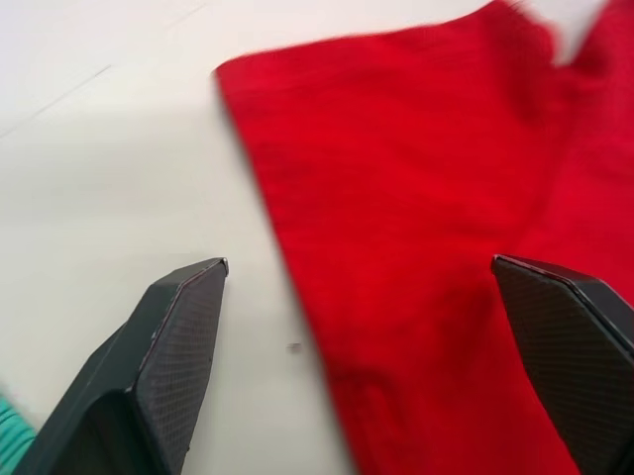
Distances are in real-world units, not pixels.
Quick check: how far is the spot at pixel (249, 276) from the spot at pixel (555, 366)? Roughly is fine.

7 cm.

Which is further into the scene, the spot at pixel (571, 384) or the spot at pixel (249, 276)?

The spot at pixel (249, 276).

distance the spot at pixel (571, 384) and the spot at pixel (364, 454)
Roughly is fine.

4 cm.

Is the spot at pixel (579, 400) in front of the spot at pixel (348, 453), as seen from the camera?

Yes.

What's the z-distance of the spot at pixel (555, 366) from the camera? Roughly is fine.

7 cm.

i need the depth for the spot at pixel (364, 454)
Roughly is fine.

9 cm.

What distance separates the spot at pixel (579, 400) from the spot at pixel (190, 388)? Roughly is fine.

7 cm.

Report the depth value at the spot at pixel (190, 388). Roughly is fine.

7 cm.

